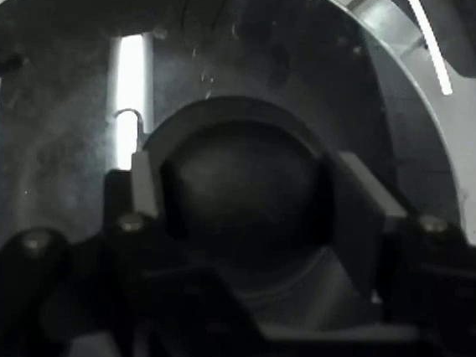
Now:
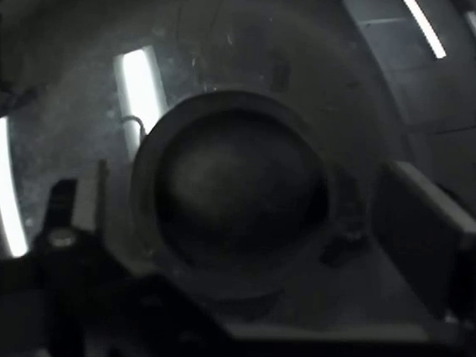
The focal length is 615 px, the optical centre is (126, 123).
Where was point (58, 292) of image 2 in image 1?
on the gripper
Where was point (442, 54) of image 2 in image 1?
hidden
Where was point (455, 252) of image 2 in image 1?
on the gripper
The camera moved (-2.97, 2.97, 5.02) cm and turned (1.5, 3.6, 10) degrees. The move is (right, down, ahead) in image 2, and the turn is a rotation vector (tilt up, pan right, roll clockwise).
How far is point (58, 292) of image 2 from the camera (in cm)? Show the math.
In image 1: it moves with the camera, so can't triangulate
Depth by eye ≈ 11.3 cm
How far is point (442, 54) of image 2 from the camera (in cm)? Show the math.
In image 1: hidden, so can't triangulate
Depth by eye ≈ 23.4 cm
